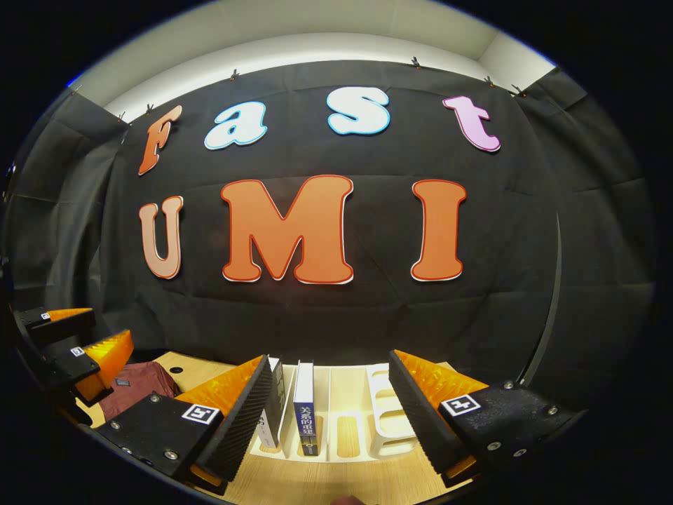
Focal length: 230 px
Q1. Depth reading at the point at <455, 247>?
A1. 54.4 centimetres

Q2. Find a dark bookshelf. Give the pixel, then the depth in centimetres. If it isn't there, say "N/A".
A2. N/A

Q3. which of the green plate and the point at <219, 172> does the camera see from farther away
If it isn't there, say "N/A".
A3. N/A

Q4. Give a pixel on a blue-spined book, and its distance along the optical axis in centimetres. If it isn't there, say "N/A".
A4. <305, 413>, 24.6 centimetres

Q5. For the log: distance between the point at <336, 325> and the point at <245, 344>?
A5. 30.2 centimetres

